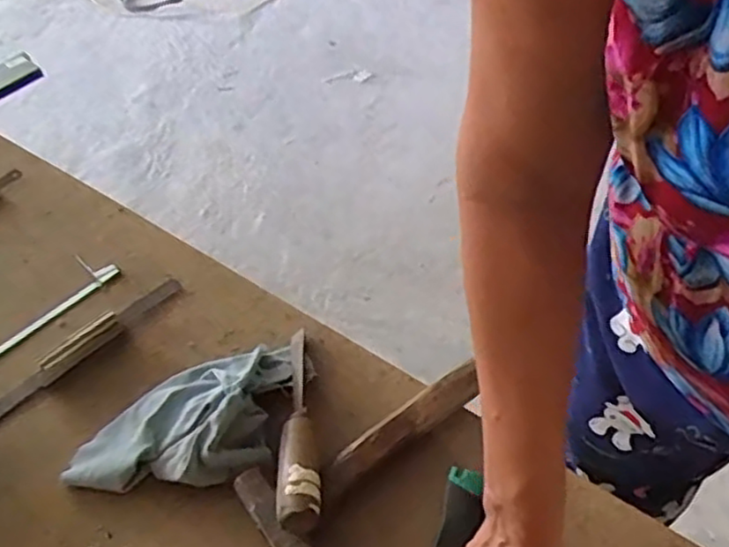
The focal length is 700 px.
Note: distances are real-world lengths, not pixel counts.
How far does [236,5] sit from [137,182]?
0.867 m

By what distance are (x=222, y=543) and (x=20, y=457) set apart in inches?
8.36

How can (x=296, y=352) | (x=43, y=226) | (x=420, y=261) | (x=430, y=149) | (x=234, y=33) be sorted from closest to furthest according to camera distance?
(x=296, y=352)
(x=43, y=226)
(x=420, y=261)
(x=430, y=149)
(x=234, y=33)

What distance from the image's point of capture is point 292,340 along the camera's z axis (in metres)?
0.720

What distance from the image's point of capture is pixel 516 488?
42.0 centimetres

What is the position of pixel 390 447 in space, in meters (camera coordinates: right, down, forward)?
(0.023, 0.152, 0.612)

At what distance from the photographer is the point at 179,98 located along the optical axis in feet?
6.426

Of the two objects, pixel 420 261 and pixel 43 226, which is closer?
pixel 43 226

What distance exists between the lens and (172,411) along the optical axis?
65.0 cm

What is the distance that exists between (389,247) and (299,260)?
0.662 ft

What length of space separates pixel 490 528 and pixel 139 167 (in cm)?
153.2

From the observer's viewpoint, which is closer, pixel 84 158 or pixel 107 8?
pixel 84 158

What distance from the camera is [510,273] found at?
1.239 ft

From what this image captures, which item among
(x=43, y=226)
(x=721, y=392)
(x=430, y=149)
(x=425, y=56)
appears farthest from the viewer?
(x=425, y=56)

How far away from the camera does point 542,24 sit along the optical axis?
26.4 centimetres

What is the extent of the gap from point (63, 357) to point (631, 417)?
0.539 m

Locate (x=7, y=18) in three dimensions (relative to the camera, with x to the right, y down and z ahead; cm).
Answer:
(-112.9, -80.4, 221.8)

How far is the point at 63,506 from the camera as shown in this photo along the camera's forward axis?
615mm

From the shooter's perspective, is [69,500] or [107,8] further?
[107,8]

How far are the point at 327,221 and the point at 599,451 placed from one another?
1.099 meters

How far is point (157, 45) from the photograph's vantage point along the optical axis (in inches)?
85.17

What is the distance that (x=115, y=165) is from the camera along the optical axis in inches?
69.71

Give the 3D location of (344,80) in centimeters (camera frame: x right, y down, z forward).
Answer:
(-5.6, -53.2, 194.6)
